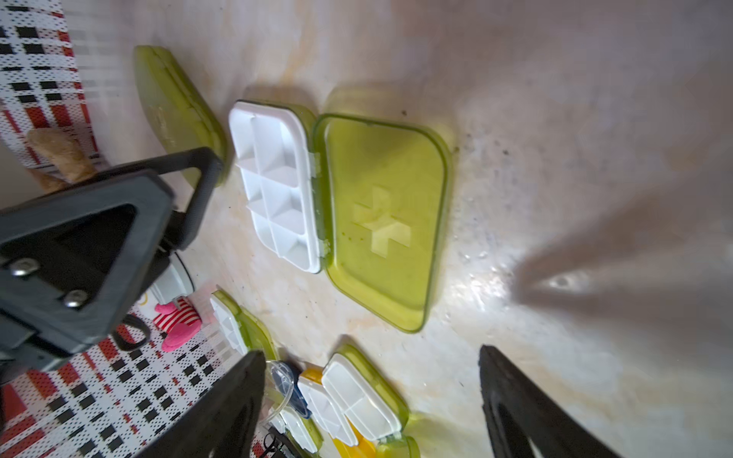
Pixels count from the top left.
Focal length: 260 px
Where along the depth axis is pixel (363, 191), counting from the camera? (in millimetres) Digits only.
Answer: 132
Depth estimate for pixel (215, 437), please. (in millimetres) Digits only.
Answer: 72
Pixel (263, 136) is how far from the camera? (in millimetres) Digits only.
Answer: 144
Pixel (446, 61) is how far from the camera? (in millimetres) Digits only.
Answer: 87
Roughly how far is pixel (215, 437) from pixel (634, 242) in the actual scene? (in millimetres) Digits only.
Answer: 131
how far away is pixel (247, 174) from the camera in this shot
(in millimetres) Digits only.
Answer: 167
How far into the scene is pixel (634, 242), counting from the camera? (in millimetres) Digits only.
Answer: 75
